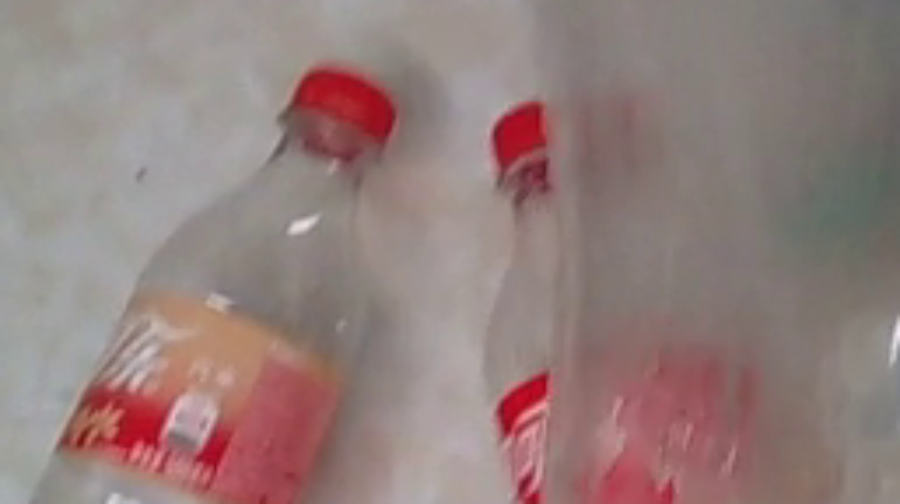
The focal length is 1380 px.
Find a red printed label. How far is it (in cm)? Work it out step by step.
Location: (208, 404)
Edges: (102, 363), (317, 449)
Apparent size = √((317 − 102)² + (449 − 363)²) = 232 px
Actual size ≈ 5.7 cm
Depth = focal length × actual size / apparent size = 1380 × 5.7 / 232 = 33.9 cm
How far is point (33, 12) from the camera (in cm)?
46.5
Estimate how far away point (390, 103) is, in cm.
40.6
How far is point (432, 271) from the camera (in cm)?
41.3
